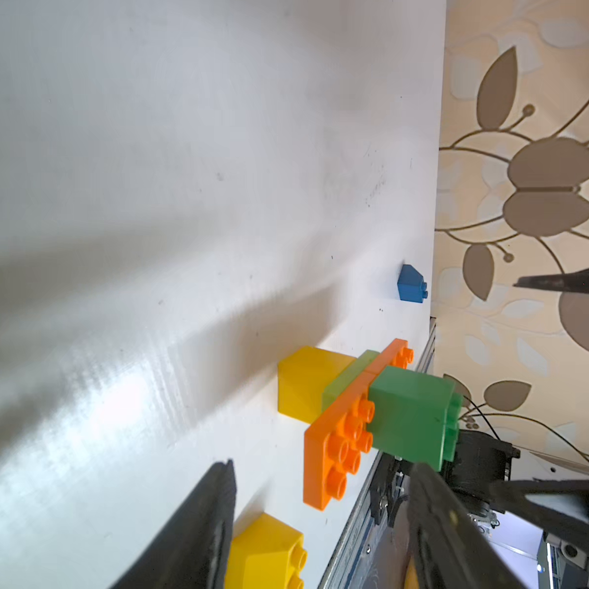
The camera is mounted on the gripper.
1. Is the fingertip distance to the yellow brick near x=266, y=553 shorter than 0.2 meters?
Yes
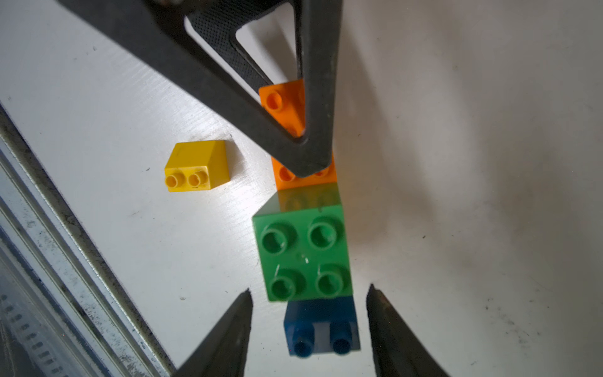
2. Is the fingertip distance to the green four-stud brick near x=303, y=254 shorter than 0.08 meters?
Yes
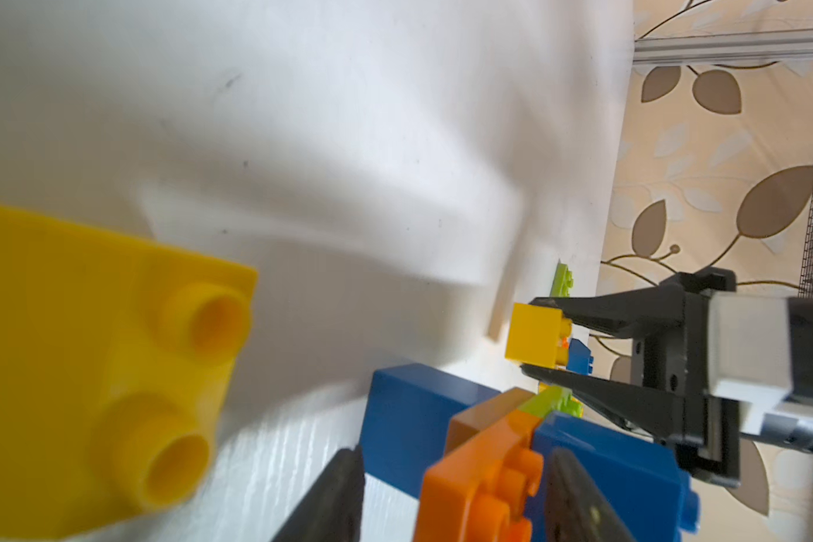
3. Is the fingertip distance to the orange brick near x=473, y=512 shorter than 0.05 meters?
Yes
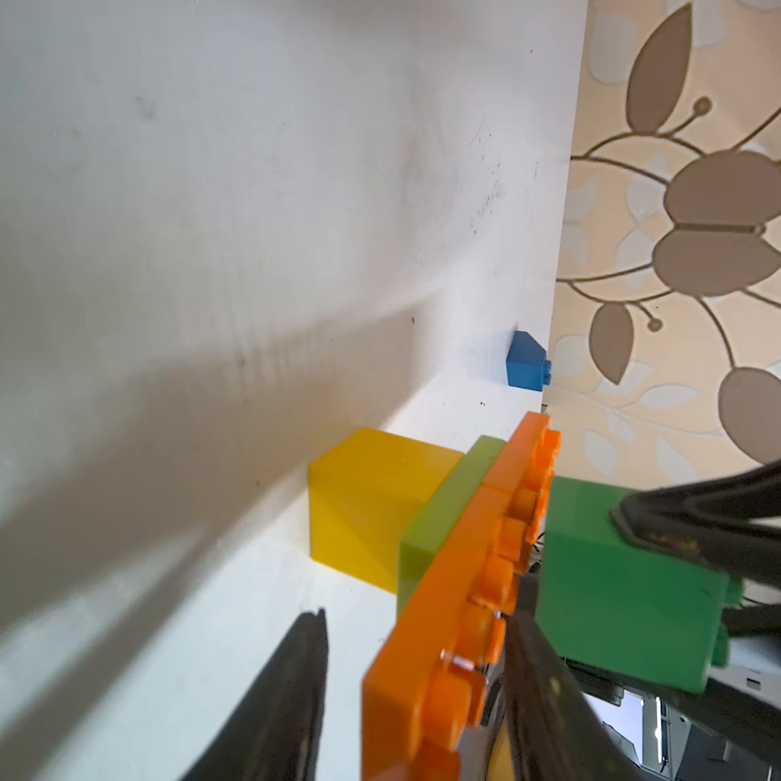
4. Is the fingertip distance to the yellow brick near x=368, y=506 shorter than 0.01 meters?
No
